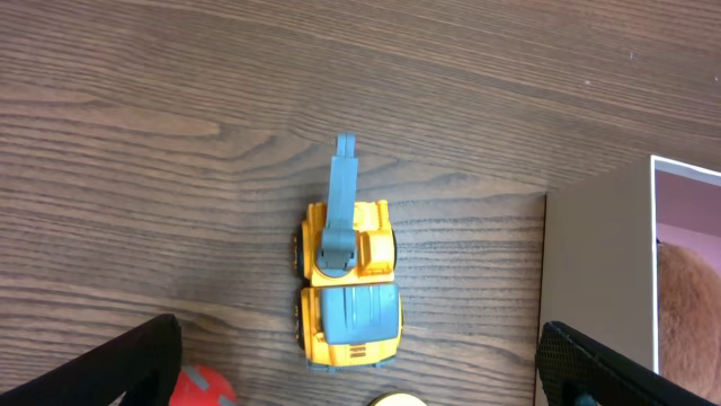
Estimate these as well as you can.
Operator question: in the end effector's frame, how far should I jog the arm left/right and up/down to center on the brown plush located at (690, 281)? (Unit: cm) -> It's 18.9cm to the right and 6.0cm down in the gripper's frame.
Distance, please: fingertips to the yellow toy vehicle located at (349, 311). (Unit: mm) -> Approximately 90mm.
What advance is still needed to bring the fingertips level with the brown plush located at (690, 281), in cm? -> Approx. 9.8cm.
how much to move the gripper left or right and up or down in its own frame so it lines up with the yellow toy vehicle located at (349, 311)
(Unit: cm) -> Shift 0.6cm to the left and 5.6cm down.
